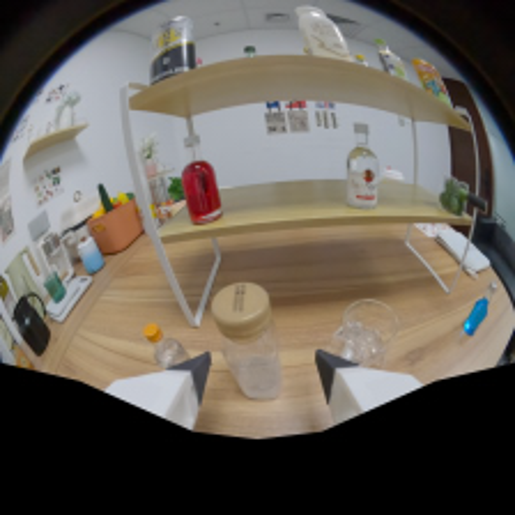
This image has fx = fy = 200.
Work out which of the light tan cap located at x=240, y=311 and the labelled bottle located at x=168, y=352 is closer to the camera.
The light tan cap is closest.
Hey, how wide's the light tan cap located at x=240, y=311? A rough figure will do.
I'd say 4 centimeters.
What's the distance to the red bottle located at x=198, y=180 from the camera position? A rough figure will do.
Close to 19 centimeters.
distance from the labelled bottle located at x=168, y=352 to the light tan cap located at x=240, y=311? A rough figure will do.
Roughly 13 centimeters.
